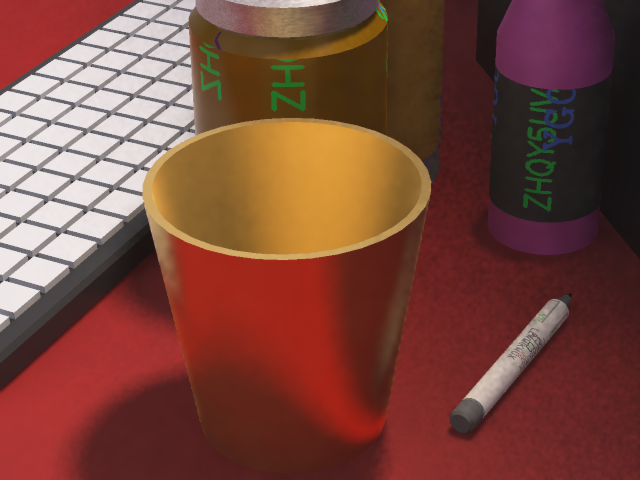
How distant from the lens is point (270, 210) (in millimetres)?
554

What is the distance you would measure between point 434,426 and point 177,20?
328 mm

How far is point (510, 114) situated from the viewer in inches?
24.28

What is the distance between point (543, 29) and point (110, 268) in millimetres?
187

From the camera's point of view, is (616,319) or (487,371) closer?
(487,371)

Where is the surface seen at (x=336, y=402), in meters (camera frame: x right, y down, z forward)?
(0.005, 0.052, 0.510)

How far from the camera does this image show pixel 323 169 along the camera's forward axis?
21.53 inches

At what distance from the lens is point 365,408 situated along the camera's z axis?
52.1cm

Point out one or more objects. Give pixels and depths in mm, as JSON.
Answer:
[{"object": "pen", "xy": [509, 365], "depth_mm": 561}]

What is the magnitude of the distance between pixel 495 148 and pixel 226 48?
0.420 feet

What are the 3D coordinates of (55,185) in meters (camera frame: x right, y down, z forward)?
(-0.109, -0.022, 0.659)

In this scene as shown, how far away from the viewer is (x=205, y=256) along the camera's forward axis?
1.558ft

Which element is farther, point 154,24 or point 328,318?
point 154,24

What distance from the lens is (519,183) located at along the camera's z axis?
2.059 ft

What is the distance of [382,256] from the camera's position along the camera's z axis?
1.576 feet

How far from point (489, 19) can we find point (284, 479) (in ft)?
1.051

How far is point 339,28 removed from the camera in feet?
1.835

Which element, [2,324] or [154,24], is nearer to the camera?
[2,324]
